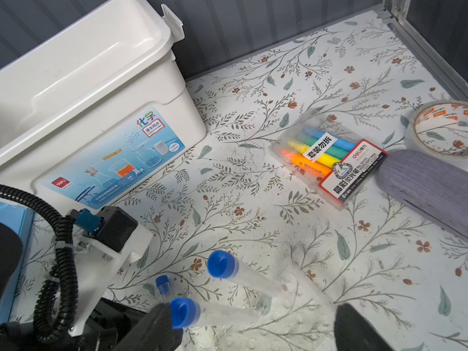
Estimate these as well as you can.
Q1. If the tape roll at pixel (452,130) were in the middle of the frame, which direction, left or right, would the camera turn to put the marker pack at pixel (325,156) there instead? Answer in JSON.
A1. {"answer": "left"}

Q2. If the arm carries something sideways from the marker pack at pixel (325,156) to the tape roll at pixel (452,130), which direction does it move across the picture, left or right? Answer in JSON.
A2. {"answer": "right"}

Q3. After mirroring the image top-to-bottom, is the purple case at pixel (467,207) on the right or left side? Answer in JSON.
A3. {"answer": "right"}

